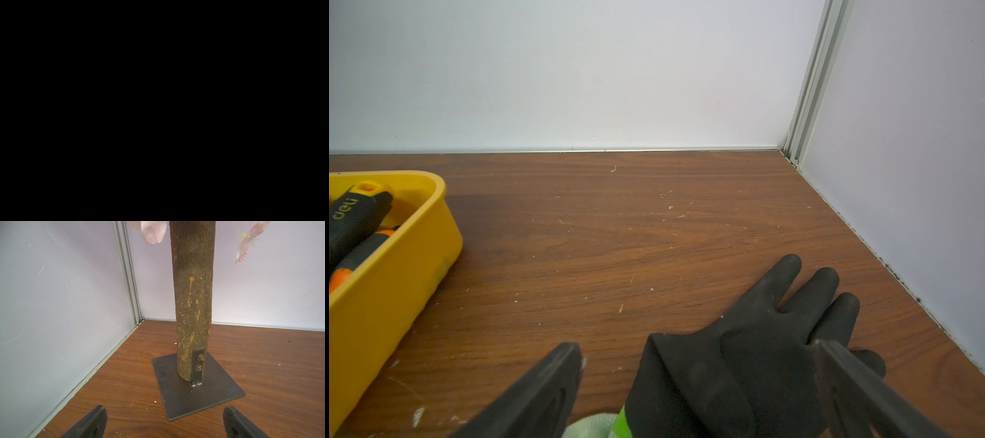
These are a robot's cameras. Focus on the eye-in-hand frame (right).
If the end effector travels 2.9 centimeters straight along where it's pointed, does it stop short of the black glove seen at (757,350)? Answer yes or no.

Yes.

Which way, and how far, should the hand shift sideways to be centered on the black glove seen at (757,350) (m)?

right: 0.041

